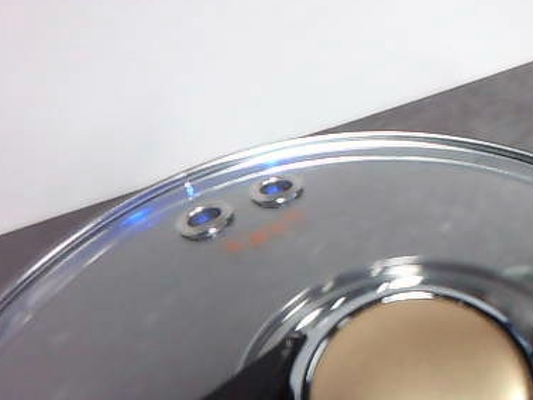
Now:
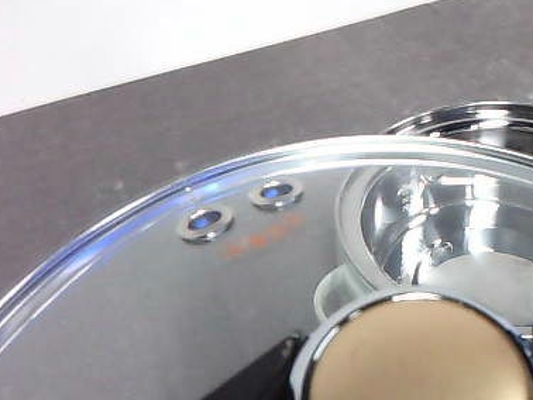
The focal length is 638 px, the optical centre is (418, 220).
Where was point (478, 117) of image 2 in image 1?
[387, 276]
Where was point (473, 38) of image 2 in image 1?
hidden
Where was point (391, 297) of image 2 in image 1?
moved
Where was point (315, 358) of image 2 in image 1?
moved
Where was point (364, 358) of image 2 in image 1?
moved
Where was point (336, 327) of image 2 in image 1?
moved
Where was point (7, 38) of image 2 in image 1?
out of view
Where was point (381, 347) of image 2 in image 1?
moved
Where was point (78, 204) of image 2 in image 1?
out of view
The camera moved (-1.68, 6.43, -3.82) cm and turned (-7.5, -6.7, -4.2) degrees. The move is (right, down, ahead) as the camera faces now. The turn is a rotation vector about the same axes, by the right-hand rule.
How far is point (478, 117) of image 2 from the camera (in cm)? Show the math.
Same point in image 1: (387, 276)
Lens distortion: small
Without the rotation = (387, 276) rotated by (7.5, 6.7, 4.2) degrees = (461, 193)
Parallax in y = 193 - 117 = 76 px
Pixels from centre = 193 - 220 = -27 px
Depth = (focal length * move down - pixels from centre * move ahead) / parallax = (638 * 6.43 - (-27) * (-3.82)) / 76 = (4102.34 - 103.14) / 76 = 3999.2 / 76 = 52.6 cm
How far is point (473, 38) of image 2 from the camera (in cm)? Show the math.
Same point in image 1: hidden, so can't triangulate
Depth ~ 88.4 cm
